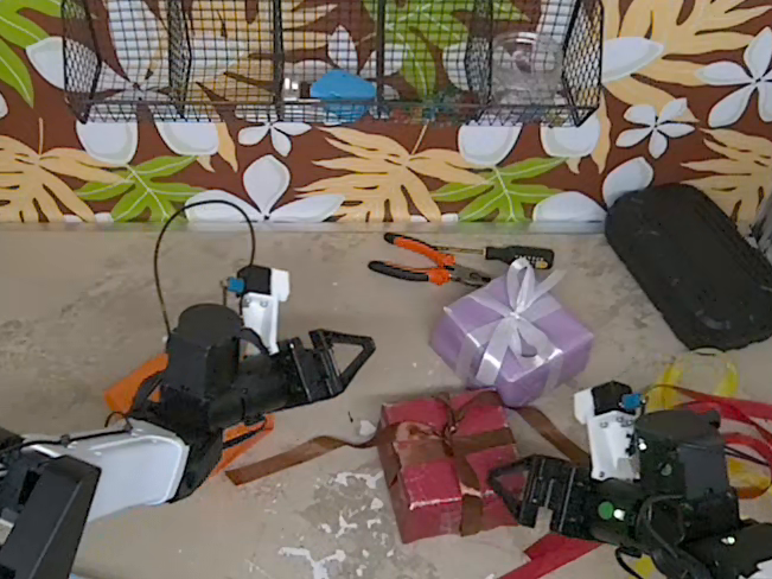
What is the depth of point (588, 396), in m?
0.821
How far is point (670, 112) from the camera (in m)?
1.123
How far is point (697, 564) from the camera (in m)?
0.651
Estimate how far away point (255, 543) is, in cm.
93.8
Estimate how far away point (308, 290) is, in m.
1.173
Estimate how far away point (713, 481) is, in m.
0.679
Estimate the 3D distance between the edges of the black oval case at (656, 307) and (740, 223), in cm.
17.5
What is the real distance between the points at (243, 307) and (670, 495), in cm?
41.6
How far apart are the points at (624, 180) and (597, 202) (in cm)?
5.4
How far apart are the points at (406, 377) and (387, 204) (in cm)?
29.3
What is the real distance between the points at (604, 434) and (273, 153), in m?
0.596
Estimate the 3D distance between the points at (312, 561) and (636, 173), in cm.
70.2
